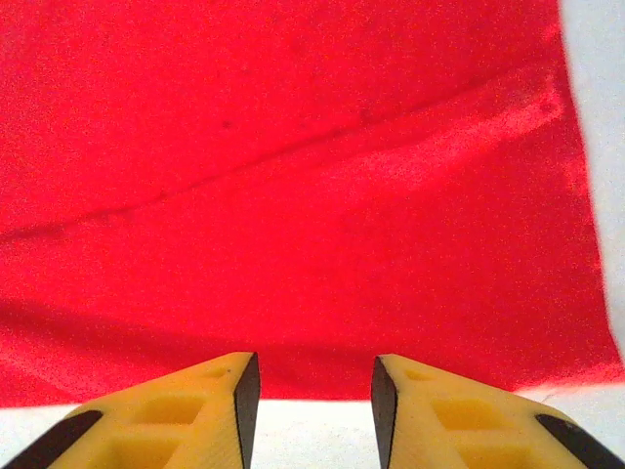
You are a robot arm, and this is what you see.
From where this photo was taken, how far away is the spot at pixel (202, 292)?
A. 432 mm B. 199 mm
B. 199 mm
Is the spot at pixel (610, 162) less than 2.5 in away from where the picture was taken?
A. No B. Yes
A. No
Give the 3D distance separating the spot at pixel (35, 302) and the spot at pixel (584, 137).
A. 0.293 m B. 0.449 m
A. 0.293 m
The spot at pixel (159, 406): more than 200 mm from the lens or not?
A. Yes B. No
B. No
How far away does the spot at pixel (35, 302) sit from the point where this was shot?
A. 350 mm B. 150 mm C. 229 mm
C. 229 mm
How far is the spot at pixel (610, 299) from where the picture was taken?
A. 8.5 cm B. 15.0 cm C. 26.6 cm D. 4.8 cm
B. 15.0 cm
